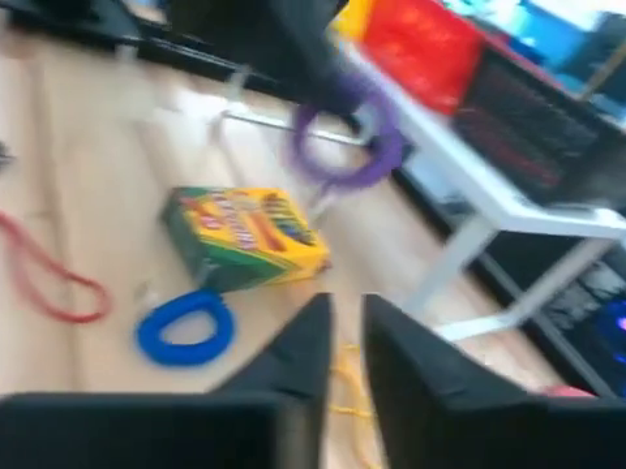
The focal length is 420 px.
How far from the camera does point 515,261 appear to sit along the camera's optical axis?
46.2 centimetres

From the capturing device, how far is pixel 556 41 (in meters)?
3.159

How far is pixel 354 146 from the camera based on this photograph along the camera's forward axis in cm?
57.8

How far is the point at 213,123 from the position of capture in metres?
0.432

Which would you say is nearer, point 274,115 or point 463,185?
point 463,185

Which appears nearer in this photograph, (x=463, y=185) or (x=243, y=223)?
(x=463, y=185)

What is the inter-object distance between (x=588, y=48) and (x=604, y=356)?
201.6 cm

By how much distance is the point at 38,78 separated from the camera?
1.126 ft

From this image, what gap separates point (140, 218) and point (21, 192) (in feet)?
0.221

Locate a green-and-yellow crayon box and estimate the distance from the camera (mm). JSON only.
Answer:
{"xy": [243, 233], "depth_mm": 275}

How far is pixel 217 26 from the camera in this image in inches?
7.06

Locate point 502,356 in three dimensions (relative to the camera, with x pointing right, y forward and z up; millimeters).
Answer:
(168, 369, -108)

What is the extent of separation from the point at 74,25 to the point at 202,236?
11.48 inches

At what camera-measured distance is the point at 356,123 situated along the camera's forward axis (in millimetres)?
618

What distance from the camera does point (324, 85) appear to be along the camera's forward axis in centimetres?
17.8

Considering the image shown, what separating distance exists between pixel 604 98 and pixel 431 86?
9.471 ft

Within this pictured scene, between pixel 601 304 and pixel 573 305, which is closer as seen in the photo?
pixel 601 304

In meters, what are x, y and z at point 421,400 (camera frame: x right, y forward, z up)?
(0.017, 0.064, -0.026)
